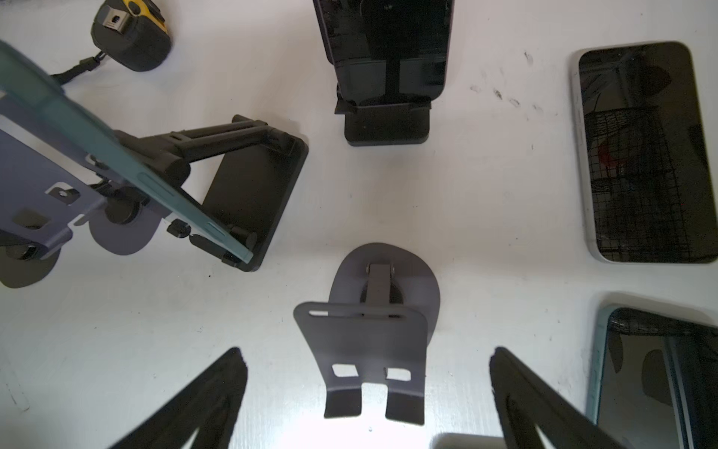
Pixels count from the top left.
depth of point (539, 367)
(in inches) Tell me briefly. The camera is separated from point (539, 367) by 6.7 inches.
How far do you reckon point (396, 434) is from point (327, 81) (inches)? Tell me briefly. As the crow flies, point (396, 434) to point (327, 81) is 10.7 inches.
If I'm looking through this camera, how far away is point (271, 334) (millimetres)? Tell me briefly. In this image, the depth of point (271, 334) is roughly 202 millimetres.
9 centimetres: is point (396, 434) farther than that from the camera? yes
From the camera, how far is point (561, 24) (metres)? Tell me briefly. The camera is separated from point (561, 24) by 0.205 metres.
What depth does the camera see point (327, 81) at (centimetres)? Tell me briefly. From the lens, point (327, 81) is about 23.1 centimetres away.
